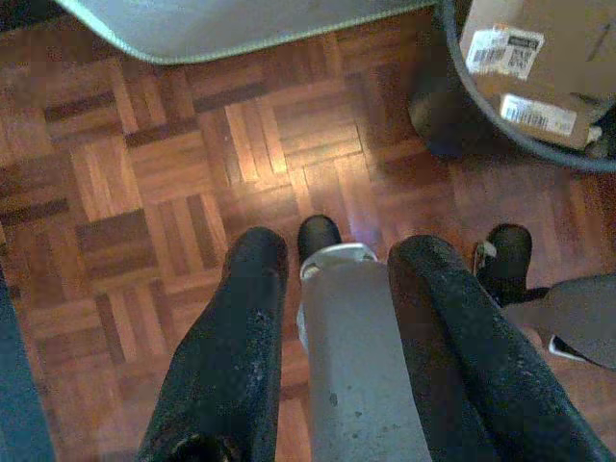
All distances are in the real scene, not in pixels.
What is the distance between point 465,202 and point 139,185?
538mm

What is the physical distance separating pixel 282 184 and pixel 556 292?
40.9 cm

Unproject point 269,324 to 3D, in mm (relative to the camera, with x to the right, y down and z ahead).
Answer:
(-7, 16, 67)

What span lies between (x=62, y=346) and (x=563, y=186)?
88.3cm

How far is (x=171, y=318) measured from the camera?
0.654m

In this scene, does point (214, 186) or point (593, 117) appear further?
point (214, 186)

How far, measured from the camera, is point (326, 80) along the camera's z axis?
2.049 feet

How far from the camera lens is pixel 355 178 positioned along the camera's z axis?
633 millimetres

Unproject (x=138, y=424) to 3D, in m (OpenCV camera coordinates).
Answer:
(-0.296, 0.330, 0.669)

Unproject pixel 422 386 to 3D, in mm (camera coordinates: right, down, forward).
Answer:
(23, 31, 79)

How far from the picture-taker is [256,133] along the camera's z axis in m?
0.633

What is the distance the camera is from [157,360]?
0.659m

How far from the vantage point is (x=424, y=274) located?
3.20 inches

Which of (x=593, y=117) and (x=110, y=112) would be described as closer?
(x=593, y=117)

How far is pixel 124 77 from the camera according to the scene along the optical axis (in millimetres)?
633

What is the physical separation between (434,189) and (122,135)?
0.520 metres

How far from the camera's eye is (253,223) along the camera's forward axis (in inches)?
25.18

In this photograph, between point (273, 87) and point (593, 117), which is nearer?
point (593, 117)

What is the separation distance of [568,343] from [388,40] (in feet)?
1.626

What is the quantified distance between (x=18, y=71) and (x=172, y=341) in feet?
1.684

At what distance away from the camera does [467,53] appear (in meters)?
0.430
